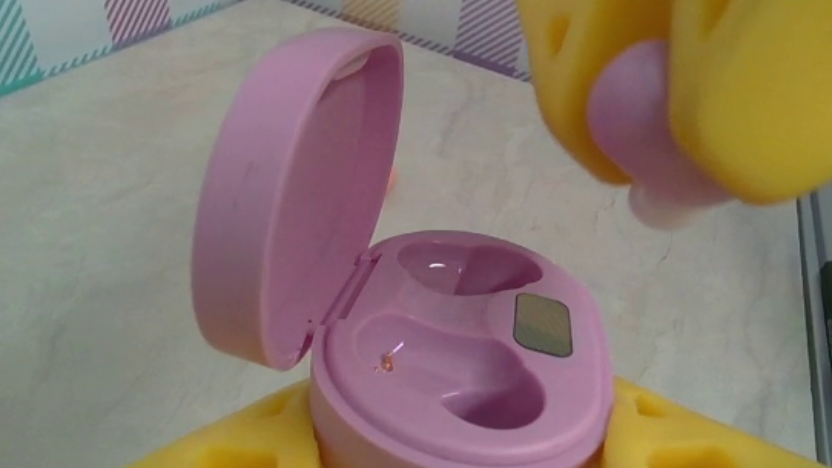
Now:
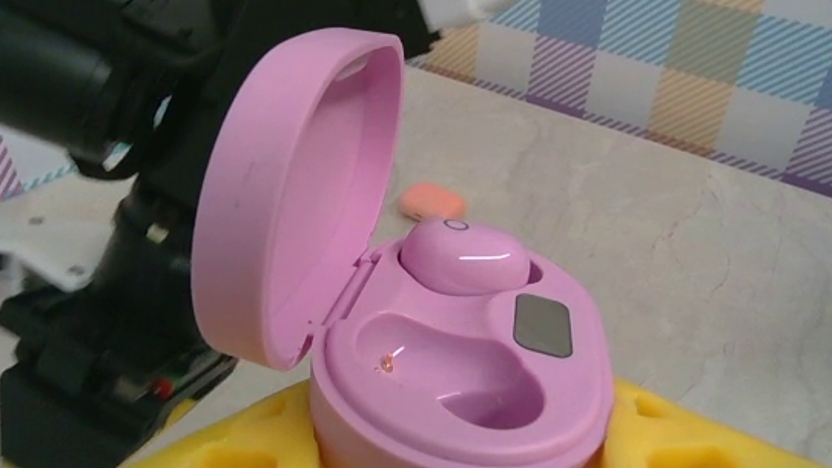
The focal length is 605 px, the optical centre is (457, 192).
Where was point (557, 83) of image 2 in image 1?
[487, 38]
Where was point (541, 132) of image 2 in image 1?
[472, 92]
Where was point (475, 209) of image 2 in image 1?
[406, 177]
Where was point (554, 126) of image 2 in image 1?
[486, 85]
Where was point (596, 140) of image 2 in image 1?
[530, 101]
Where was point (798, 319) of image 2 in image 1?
[742, 291]
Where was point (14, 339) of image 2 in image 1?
out of view
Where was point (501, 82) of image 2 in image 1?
[426, 35]
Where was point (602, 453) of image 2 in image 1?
on the gripper
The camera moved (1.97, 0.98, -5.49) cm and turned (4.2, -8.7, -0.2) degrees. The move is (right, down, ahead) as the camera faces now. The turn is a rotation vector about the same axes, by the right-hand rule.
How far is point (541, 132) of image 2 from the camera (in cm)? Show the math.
Match in image 1: (472, 92)
Lens distortion: small
Corrected for the turn = (472, 92) rotated by (-4.2, 8.7, 0.2) degrees = (565, 136)
Shift in x = 565 - 541 = 24 px
Pixels from centre = 565 - 457 = 108 px
Depth = (focal length × move right - pixels from centre × move ahead) / shift = (605 × 1.97 - 108 × (-5.49)) / 24 = (1191.85 - (-592.92)) / 24 = 1784.77 / 24 = 74.4 cm
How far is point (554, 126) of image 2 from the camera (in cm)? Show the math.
Match in image 1: (486, 85)
Lens distortion: small
Corrected for the turn = (486, 85) rotated by (-4.2, 8.7, 0.2) degrees = (579, 129)
Shift in x = 579 - 554 = 25 px
Pixels from centre = 579 - 457 = 122 px
Depth = (focal length × move right - pixels from centre × move ahead) / shift = (605 × 1.97 - 122 × (-5.49)) / 25 = (1191.85 - (-669.78)) / 25 = 1861.63 / 25 = 74.5 cm
